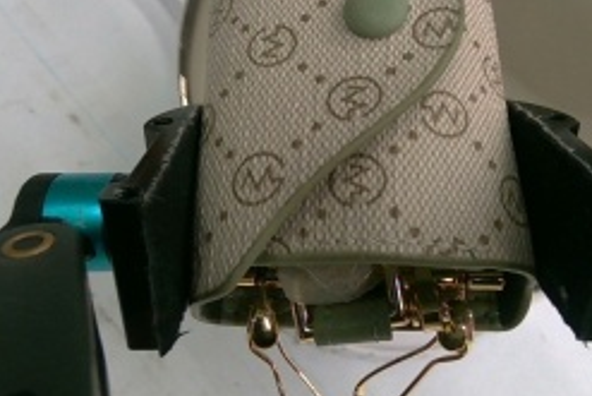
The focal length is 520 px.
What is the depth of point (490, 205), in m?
0.09
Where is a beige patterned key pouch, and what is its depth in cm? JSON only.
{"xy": [365, 234], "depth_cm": 8.6}
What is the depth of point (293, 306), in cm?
9.4
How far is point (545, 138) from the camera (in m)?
0.09
